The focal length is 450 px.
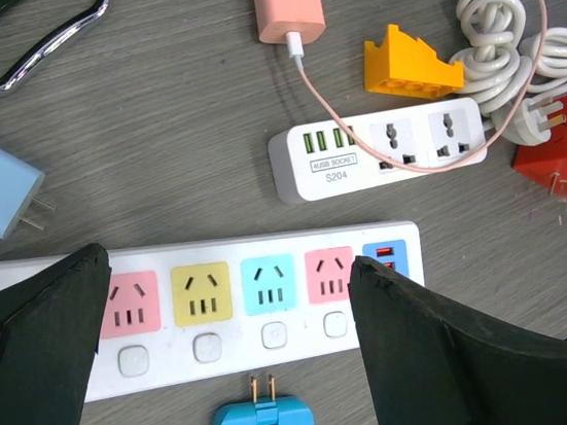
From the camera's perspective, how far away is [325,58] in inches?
12.86

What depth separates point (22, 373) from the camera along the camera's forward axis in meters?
0.08

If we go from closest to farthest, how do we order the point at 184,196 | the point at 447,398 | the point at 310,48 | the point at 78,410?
the point at 447,398 < the point at 78,410 < the point at 184,196 < the point at 310,48

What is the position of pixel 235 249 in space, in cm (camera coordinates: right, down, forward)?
(-2.9, 2.2, 26.1)

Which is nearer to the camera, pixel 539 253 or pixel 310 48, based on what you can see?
pixel 310 48

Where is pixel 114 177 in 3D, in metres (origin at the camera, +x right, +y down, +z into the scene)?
(-0.104, -0.022, 0.264)

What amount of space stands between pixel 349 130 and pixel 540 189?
21.4 cm

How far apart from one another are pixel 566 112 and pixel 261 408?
1.041 feet

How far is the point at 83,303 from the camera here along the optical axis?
0.12 meters

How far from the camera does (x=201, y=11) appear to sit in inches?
11.45

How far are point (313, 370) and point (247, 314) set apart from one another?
81 mm

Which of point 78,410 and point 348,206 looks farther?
point 348,206

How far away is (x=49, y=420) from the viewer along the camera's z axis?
0.10 metres

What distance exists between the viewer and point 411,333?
4.01 inches

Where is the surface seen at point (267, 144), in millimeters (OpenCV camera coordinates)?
(-12, -47, 305)

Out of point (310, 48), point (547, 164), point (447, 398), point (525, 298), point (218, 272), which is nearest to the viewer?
point (447, 398)

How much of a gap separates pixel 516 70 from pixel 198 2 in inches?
9.21

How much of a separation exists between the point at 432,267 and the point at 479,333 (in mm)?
284

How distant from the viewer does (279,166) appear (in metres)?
0.29

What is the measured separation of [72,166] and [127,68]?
0.231 ft

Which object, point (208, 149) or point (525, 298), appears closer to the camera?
point (208, 149)

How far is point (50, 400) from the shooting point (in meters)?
0.10

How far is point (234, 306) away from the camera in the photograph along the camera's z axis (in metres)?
0.26
